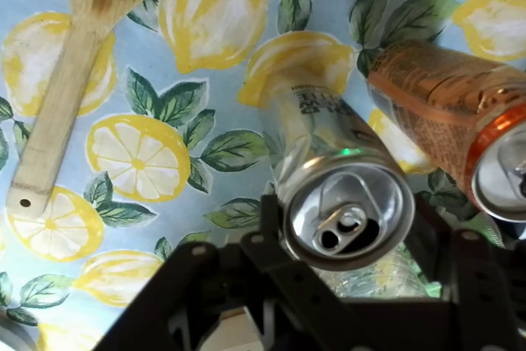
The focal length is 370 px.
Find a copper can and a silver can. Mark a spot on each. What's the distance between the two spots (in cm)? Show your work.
Copper can: at (499, 126), depth ≈ 14.5 cm
Silver can: at (343, 189), depth ≈ 14.7 cm
Offset in the image plane ≈ 6.5 cm
Depth offset = 14.7 - 14.5 = 0.2 cm
Straight-line distance = √(offset in the image plane² + depth offset²) = √(6.5² + 0.2²) = 6.5 cm
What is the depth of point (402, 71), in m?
0.228
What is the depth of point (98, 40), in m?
0.243
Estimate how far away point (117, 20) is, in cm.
23.6
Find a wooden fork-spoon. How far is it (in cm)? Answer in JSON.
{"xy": [103, 2], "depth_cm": 22.9}
